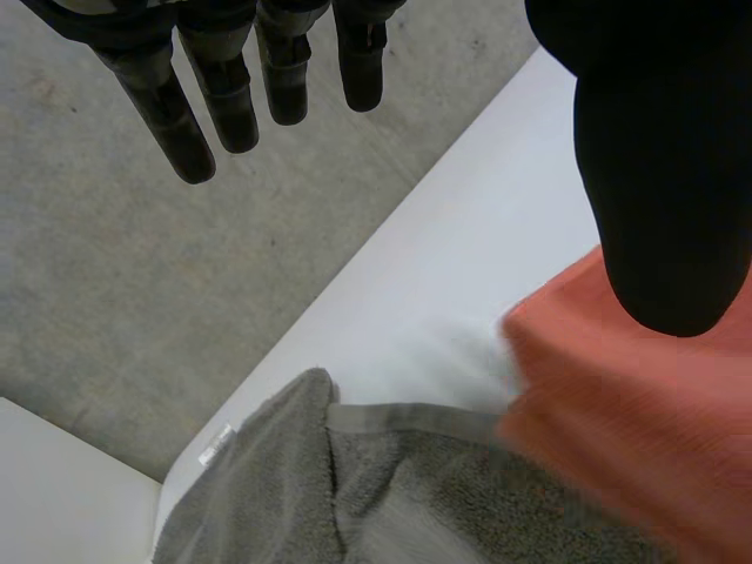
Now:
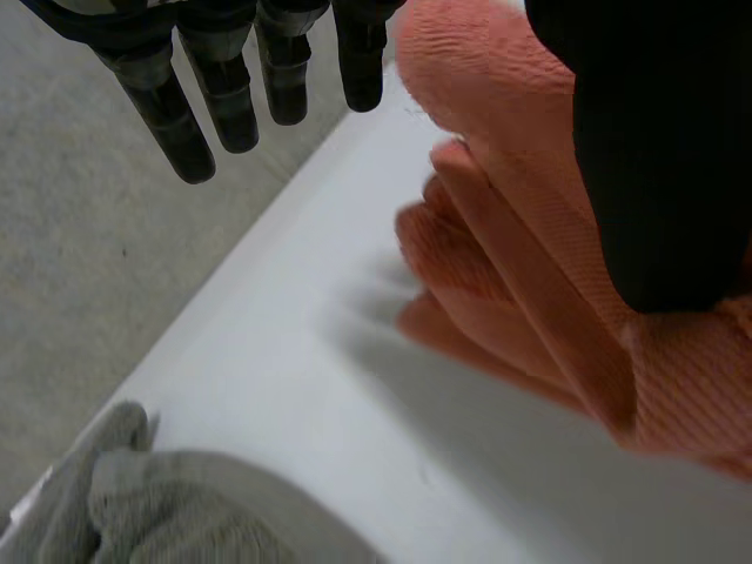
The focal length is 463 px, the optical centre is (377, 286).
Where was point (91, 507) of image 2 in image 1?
[339, 443]
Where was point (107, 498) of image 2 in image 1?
[358, 437]
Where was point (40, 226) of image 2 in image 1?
[210, 216]
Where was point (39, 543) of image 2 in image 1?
[276, 472]
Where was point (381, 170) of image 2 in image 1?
[545, 179]
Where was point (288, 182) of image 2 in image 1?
[415, 185]
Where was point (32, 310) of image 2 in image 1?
[197, 289]
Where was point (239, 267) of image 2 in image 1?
[382, 260]
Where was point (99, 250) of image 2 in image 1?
[253, 240]
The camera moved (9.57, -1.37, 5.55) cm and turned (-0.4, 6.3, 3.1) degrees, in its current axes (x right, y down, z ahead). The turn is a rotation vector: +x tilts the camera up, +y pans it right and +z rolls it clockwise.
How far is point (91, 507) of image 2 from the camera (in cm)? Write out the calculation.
Same point in image 1: (339, 443)
Lens distortion: small
With the camera's turn undone = (339, 443) rotated by (0.4, -6.3, -3.1) degrees = (296, 445)
Shift in x = 296 - 91 = 205 px
Pixels from centre = 296 - 377 = -81 px
Depth = (focal length · move right - pixels from centre · move ahead) / shift = (463 · 9.57 - (-81) · 5.55) / 205 = (4430.91 - (-449.55)) / 205 = 4880.46 / 205 = 23.8 cm
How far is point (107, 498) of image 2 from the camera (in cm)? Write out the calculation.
Same point in image 1: (358, 437)
Lens distortion: small
With the camera's turn undone = (358, 437) rotated by (0.4, -6.3, -3.1) degrees = (315, 437)
Shift in x = 315 - 107 = 208 px
Pixels from centre = 315 - 377 = -62 px
Depth = (focal length · move right - pixels from centre · move ahead) / shift = (463 · 9.57 - (-62) · 5.55) / 208 = (4430.91 - (-344.1)) / 208 = 4775.01 / 208 = 23.0 cm
